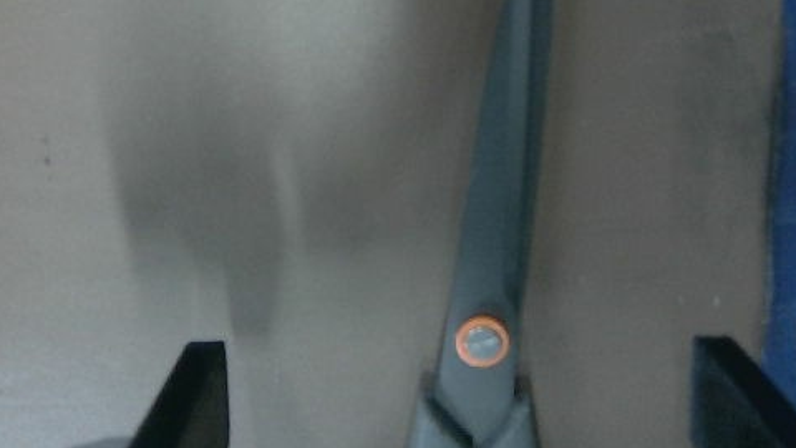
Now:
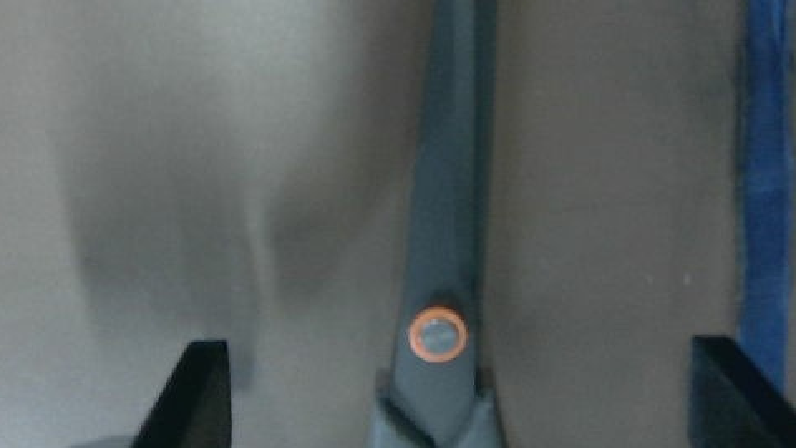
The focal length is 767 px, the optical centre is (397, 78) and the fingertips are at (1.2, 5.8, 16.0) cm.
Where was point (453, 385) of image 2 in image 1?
[494, 389]
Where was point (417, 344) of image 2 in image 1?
[462, 349]
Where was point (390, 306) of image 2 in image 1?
[438, 312]
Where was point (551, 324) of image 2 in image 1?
[587, 335]
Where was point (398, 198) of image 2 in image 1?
[450, 214]
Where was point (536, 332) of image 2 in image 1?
[572, 342]
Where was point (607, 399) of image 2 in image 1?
[637, 407]
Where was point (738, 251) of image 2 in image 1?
[766, 277]
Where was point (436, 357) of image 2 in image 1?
[480, 362]
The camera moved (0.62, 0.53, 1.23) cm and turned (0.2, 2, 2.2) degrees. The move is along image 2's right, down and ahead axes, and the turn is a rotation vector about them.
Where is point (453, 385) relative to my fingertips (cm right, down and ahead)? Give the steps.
Same point in image 1: (494, 389)
Lens distortion: small
With the camera's turn undone = (494, 389) rotated by (-0.2, -2, -2.2) degrees = (479, 387)
Parallax in x = 479 − 453 = 26 px
Pixels from centre = 479 − 397 = 82 px
Depth = (focal length × move right − pixels from centre × move ahead) ÷ parallax = (767 × 0.62 − 82 × 1.23) ÷ 26 = (475.54 − 100.86) ÷ 26 = 374.68 ÷ 26 = 14.4 cm
Right of the camera = (x − centre x) × depth ÷ focal length = (453 − 397) × 14.4 ÷ 767 = 1.1 cm
Down from the camera = (y − centre y) × depth ÷ focal length = (385 − 78) × 14.4 ÷ 767 = 5.8 cm
Offset = (right, down, depth) − fingertips = (1.1, 5.8, 14.4) − (1.2, 5.8, 16.0) = (-0.1, 0.0, -1.6) cm
Would the fingertips close on that exact spot? yes
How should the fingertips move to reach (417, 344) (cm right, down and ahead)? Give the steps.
Same point in image 1: (462, 349)
Lens distortion: small
With the camera's turn undone = (462, 349) rotated by (-0.2, -2, -2.2) degrees = (446, 349)
Parallax in x = 446 − 417 = 29 px
Pixels from centre = 446 − 397 = 49 px
Depth = (focal length × move right − pixels from centre × move ahead) ÷ parallax = (767 × 0.62 − 49 × 1.23) ÷ 29 = (475.54 − 60.27) ÷ 29 = 415.27 ÷ 29 = 14.3 cm
Right of the camera = (x − centre x) × depth ÷ focal length = (417 − 397) × 14.3 ÷ 767 = 0.4 cm
Down from the camera = (y − centre y) × depth ÷ focal length = (344 − 78) × 14.3 ÷ 767 = 5.0 cm
Offset = (right, down, depth) − fingertips = (0.4, 5.0, 14.3) − (1.2, 5.8, 16.0) = (-0.8, -0.8, -1.7) cm
Would the fingertips close on that exact spot? maybe
